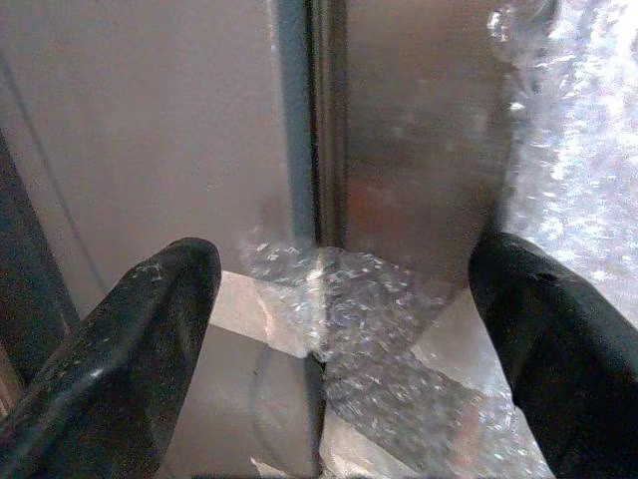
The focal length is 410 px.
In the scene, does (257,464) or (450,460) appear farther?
(257,464)

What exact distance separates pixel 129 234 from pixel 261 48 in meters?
0.118

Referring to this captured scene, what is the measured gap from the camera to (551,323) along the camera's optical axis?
0.221ft

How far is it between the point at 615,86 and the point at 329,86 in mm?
64

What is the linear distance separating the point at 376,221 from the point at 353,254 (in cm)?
1.7

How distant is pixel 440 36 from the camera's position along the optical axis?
84mm

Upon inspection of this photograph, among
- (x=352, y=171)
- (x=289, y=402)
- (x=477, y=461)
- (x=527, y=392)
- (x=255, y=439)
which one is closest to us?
(x=527, y=392)

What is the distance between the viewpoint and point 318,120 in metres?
0.118

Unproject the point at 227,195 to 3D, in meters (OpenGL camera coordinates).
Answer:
(-0.033, 0.015, -0.143)

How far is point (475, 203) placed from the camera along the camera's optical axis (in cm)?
9.8

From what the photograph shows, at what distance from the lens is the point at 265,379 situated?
0.629ft

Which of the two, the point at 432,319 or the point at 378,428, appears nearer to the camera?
the point at 432,319

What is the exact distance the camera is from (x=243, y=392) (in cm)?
21.0

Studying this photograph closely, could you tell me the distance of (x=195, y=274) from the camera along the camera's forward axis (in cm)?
8.3

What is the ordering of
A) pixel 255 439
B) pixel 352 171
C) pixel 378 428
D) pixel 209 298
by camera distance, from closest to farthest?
pixel 209 298, pixel 352 171, pixel 378 428, pixel 255 439

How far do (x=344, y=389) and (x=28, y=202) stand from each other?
19.5 cm

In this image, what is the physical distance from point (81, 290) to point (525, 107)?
10.14 inches

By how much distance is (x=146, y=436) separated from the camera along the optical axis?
0.064 metres

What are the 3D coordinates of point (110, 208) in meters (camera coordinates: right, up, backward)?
(-0.097, 0.014, -0.186)

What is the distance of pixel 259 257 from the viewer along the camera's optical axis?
15.0 centimetres

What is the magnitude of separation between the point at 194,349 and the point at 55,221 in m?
0.182

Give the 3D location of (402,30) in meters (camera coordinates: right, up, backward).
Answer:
(0.017, 0.045, -0.089)

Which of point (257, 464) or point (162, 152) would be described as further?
point (257, 464)
